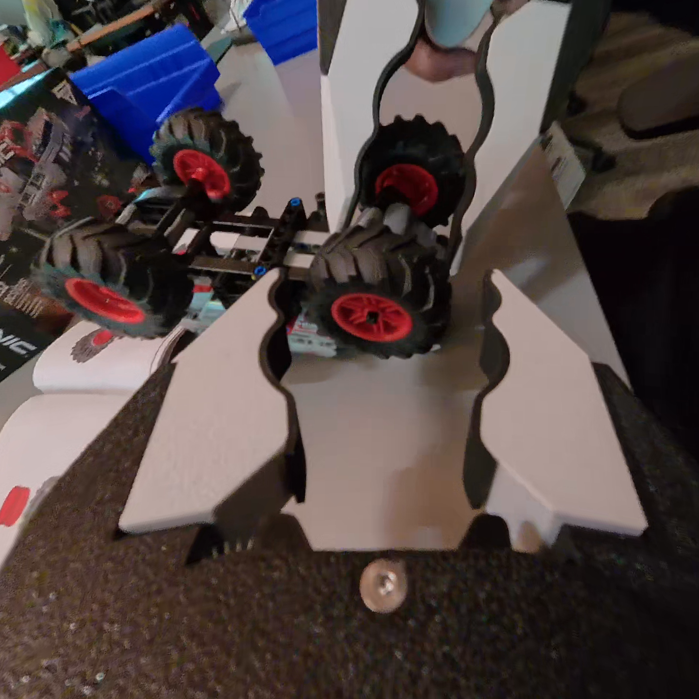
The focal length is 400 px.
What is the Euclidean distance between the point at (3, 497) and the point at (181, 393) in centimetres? approximately 28.0 centimetres
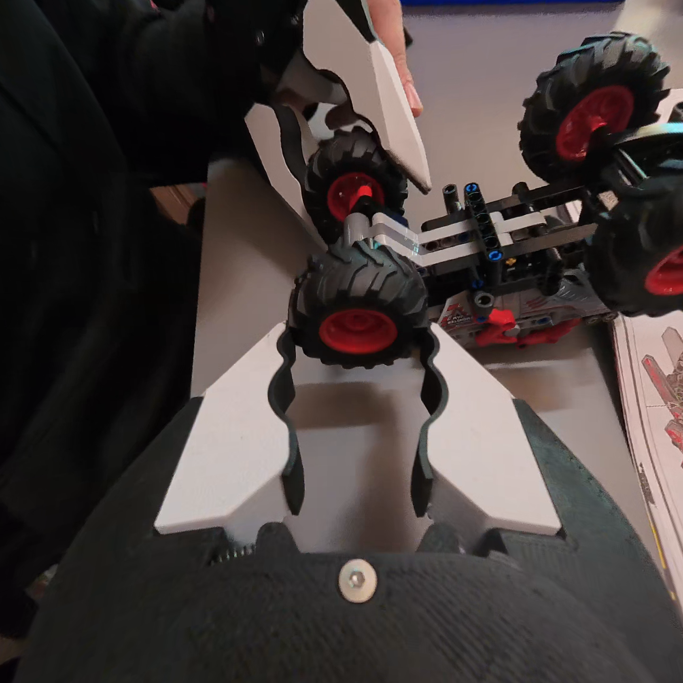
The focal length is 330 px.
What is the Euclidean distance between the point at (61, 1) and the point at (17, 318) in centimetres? approximately 25.6 centimetres
